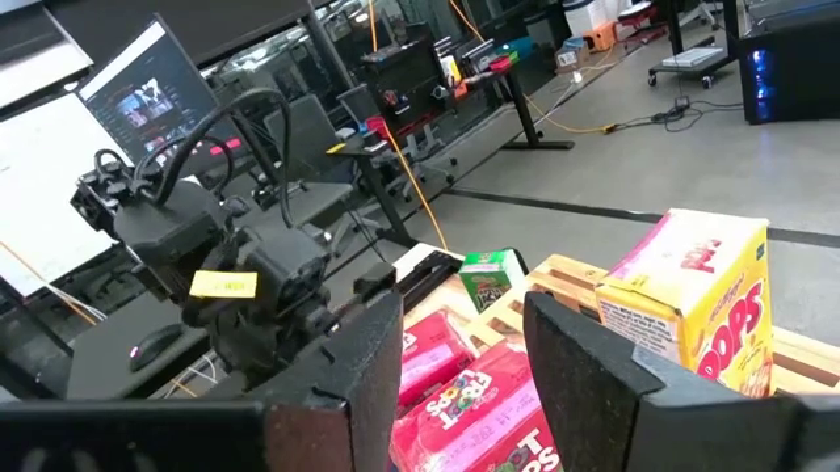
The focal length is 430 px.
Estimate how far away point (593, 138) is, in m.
3.18
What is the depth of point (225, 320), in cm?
31.0
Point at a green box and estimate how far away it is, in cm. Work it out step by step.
Pixel: (491, 273)
Edges: (465, 288), (518, 259)
Span in pixels = sqrt((518 - 465)**2 + (288 - 259)**2) = 60 px
Actual span ~ 8.4 cm
Depth = focal length * actual span / span in pixels = 430 * 8.4 / 60 = 60.2 cm
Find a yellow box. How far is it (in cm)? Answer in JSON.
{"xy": [684, 293], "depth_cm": 17.2}
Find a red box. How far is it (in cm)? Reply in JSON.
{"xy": [474, 430], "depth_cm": 16.2}
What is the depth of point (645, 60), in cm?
412.7
